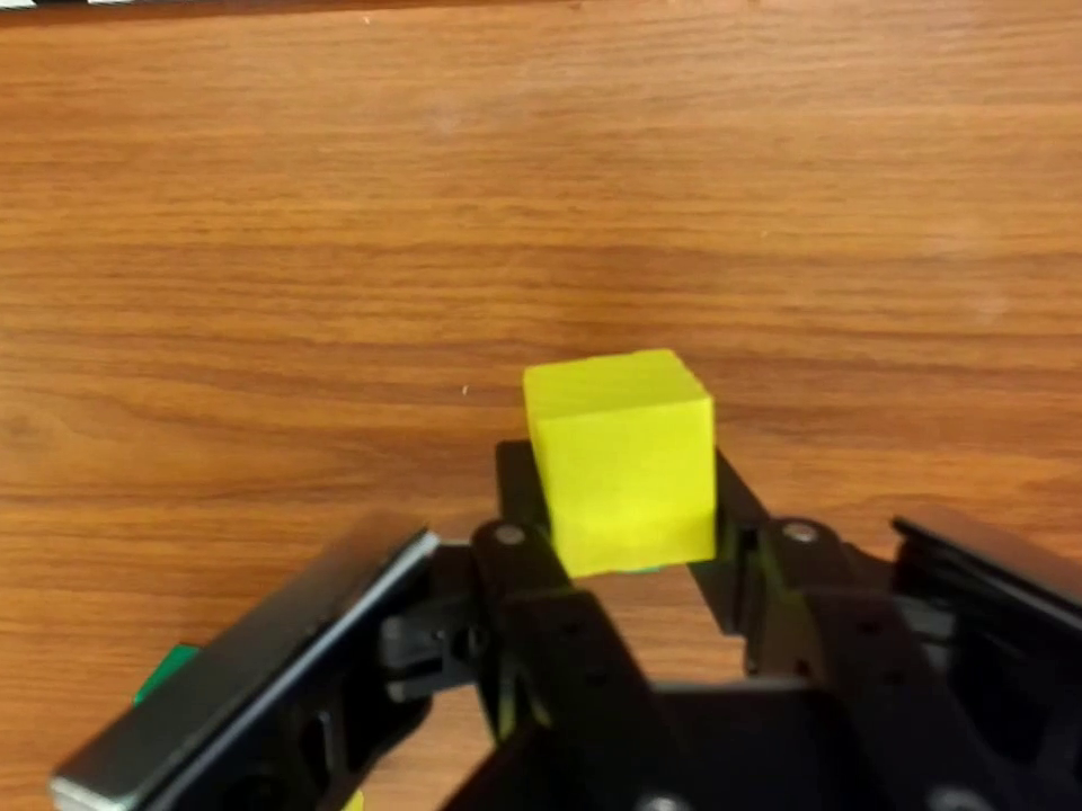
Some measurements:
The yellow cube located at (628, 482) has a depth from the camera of 0.143 metres.
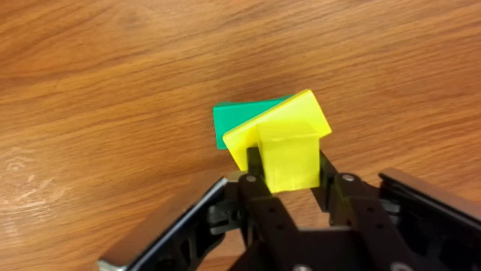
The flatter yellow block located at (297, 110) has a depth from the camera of 0.162 metres.
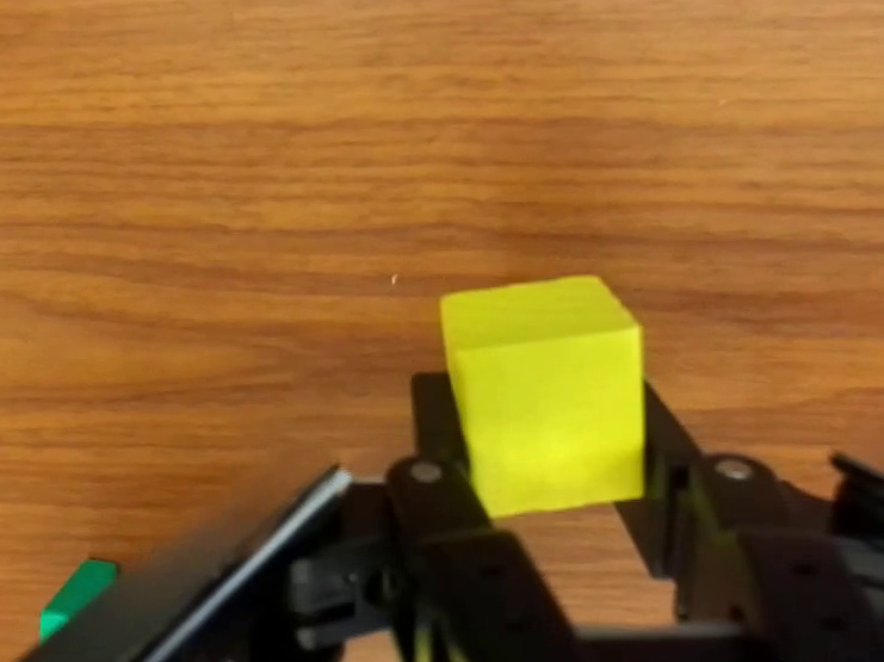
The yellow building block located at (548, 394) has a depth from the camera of 0.142 metres.
